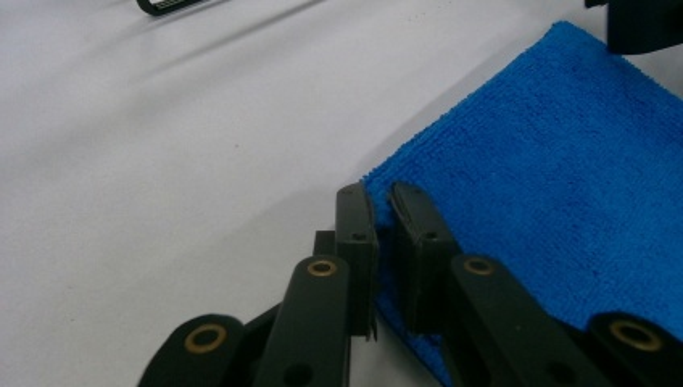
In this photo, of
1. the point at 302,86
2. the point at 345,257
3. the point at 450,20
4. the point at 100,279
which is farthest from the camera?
the point at 450,20

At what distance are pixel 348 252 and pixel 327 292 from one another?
13mm

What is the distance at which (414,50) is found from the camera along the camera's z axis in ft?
0.507

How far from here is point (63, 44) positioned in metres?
0.126

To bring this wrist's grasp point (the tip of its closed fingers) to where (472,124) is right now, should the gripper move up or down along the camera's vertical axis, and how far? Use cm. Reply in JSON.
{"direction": "up", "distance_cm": 2.9}

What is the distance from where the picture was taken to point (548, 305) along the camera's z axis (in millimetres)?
90

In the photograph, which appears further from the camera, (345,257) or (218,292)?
(218,292)

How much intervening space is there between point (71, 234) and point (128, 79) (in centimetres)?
5.8

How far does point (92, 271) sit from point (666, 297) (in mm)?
159

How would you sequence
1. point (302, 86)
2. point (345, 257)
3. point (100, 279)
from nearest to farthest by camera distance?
point (345, 257)
point (100, 279)
point (302, 86)

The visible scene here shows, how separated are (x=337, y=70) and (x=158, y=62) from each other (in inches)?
2.66

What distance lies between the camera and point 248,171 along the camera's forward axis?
11.7cm

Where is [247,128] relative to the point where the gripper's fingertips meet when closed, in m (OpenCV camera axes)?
(-0.043, -0.031, 0.010)

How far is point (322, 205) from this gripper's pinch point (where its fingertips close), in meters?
0.016

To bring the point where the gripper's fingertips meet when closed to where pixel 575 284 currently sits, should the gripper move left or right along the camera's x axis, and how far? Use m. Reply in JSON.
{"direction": "right", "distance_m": 0.053}

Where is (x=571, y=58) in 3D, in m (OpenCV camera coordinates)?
(0.093, -0.055, 0.141)

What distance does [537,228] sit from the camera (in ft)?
0.324

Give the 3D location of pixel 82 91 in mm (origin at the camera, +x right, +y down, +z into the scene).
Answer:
(-89, -35, 119)

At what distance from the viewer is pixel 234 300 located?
0.325 ft

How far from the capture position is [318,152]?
0.124m

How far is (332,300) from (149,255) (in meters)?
0.067

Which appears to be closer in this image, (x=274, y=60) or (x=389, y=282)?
(x=389, y=282)

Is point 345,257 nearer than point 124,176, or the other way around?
point 345,257

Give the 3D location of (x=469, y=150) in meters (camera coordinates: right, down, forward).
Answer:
(0.038, -0.013, 0.105)

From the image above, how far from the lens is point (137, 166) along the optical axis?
0.111m

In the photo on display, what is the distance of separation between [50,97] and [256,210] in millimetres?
80

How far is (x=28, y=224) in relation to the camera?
98 millimetres
